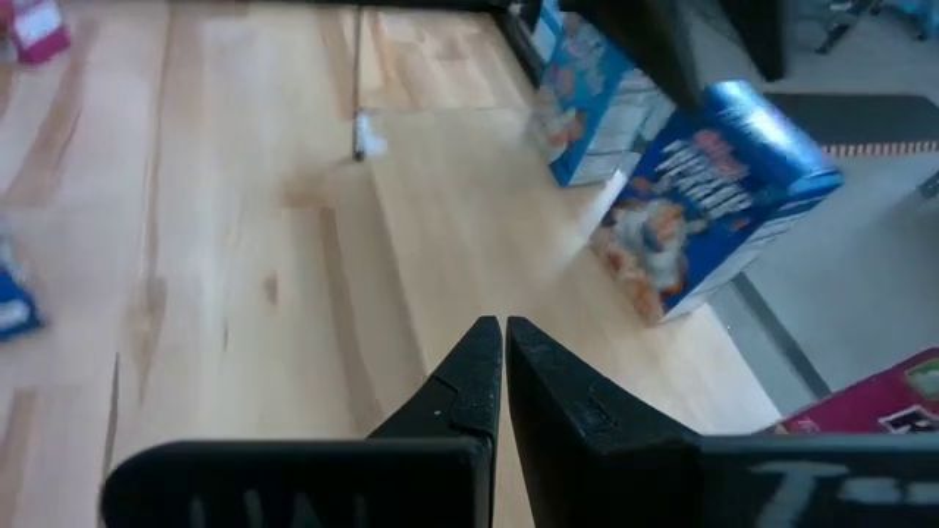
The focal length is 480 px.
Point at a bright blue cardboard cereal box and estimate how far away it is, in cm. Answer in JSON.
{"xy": [735, 173], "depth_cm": 22.4}
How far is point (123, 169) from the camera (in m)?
0.341
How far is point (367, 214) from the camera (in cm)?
36.0
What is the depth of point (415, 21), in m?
0.552
